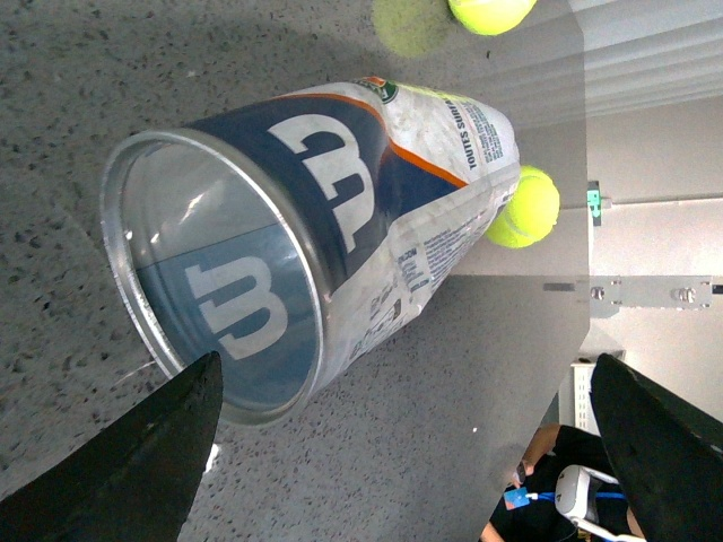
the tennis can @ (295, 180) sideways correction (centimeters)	left 2
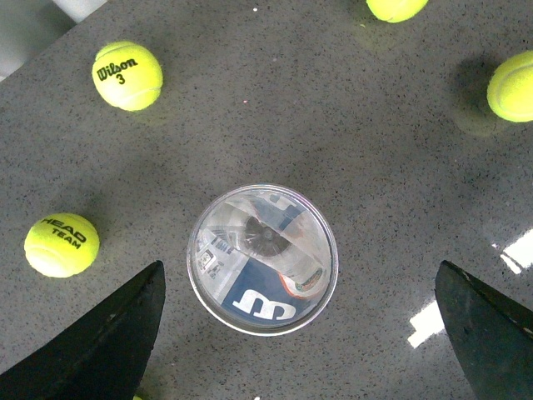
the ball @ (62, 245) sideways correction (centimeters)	left 20
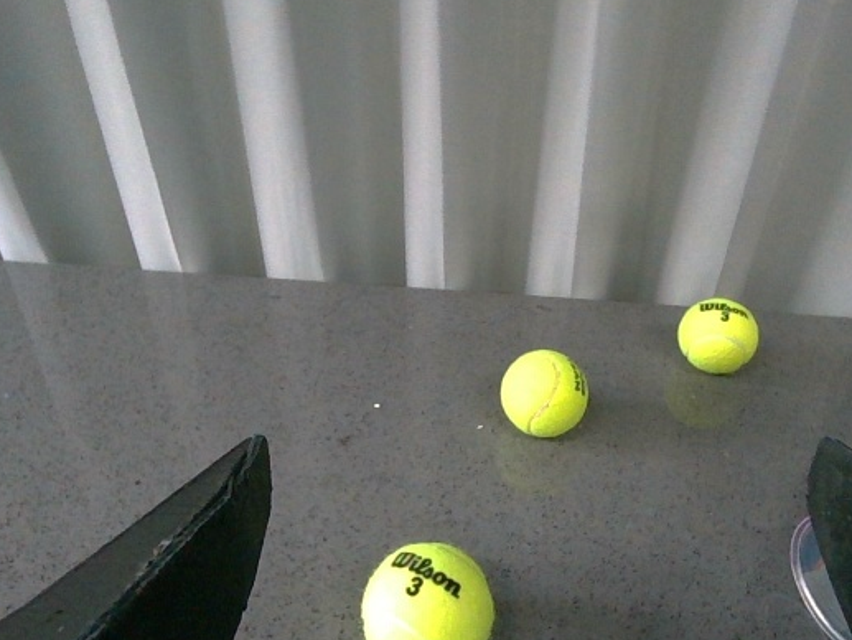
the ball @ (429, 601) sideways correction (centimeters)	left 3
